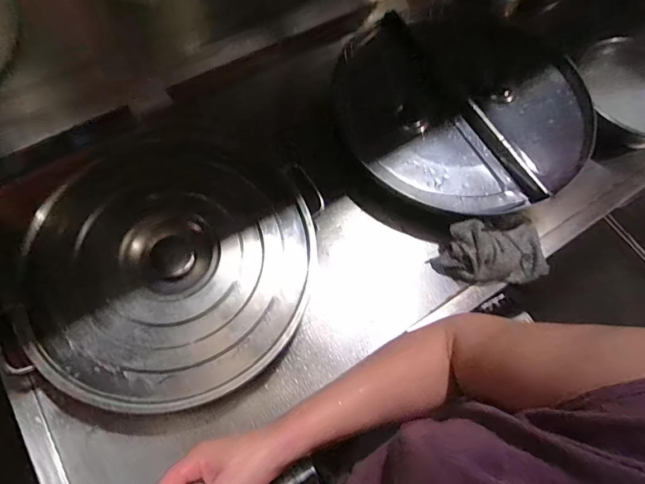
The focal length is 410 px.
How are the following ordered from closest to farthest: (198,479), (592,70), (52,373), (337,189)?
(198,479) → (52,373) → (337,189) → (592,70)

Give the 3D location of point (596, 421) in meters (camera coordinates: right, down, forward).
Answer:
(0.143, 0.094, 0.215)

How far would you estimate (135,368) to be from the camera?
1.730 ft

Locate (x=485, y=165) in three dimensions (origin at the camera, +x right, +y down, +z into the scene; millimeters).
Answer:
(269, -126, 680)

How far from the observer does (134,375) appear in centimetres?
52.5

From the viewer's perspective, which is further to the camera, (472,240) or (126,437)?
(472,240)

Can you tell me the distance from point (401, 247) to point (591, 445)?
48.0 centimetres

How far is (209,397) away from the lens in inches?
20.92

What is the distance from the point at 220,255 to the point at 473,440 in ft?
1.39

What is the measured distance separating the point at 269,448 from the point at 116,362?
0.28 meters

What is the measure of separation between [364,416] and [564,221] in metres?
0.70

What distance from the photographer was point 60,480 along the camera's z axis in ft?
1.73

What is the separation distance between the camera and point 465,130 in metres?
0.71

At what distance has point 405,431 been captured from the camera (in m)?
0.37

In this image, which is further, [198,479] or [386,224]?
[386,224]

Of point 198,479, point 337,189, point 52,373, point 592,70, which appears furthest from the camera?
point 592,70

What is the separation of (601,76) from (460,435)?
0.90 m

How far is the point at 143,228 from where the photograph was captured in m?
0.59

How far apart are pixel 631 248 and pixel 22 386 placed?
190.8 cm

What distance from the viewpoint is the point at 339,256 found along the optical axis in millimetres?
676

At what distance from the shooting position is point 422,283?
66.5 centimetres

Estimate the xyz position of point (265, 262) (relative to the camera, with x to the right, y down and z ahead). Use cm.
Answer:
(-8.3, 3.1, 60.1)

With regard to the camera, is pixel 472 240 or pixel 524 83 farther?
pixel 524 83
